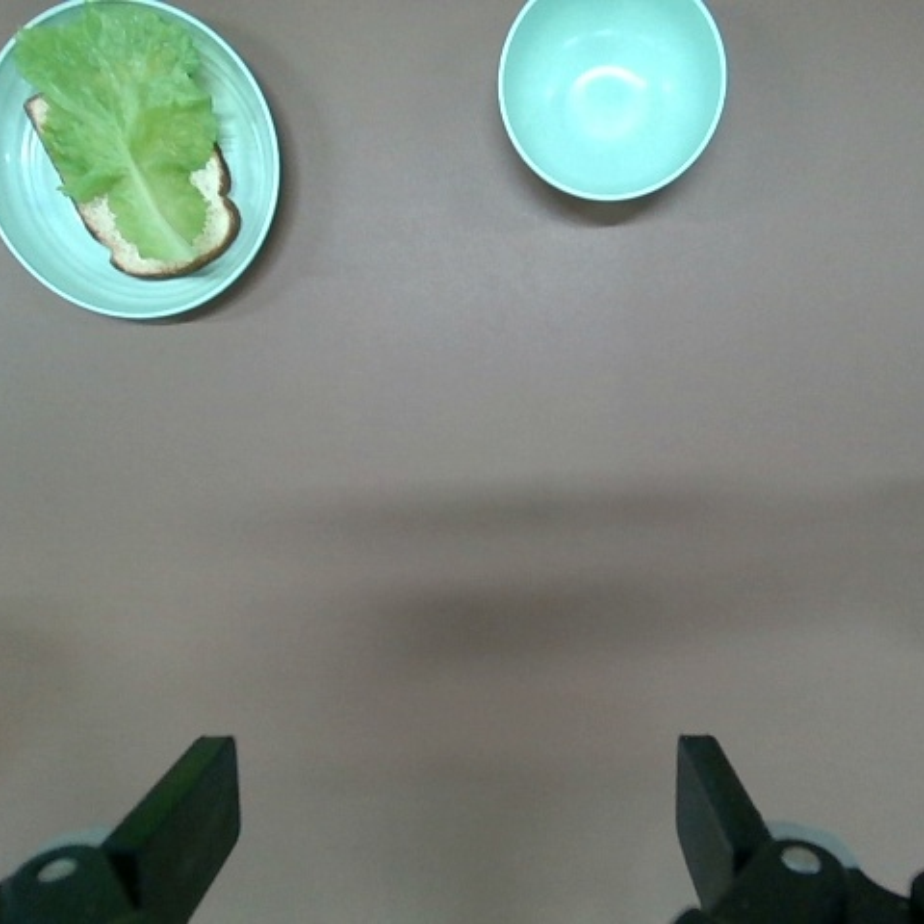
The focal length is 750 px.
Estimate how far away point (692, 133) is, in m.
0.457
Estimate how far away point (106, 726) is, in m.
0.577
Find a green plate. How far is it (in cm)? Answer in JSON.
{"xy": [35, 220], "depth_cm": 49.8}
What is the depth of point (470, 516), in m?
0.540
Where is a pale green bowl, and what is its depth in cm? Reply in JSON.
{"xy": [613, 85], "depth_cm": 47.8}
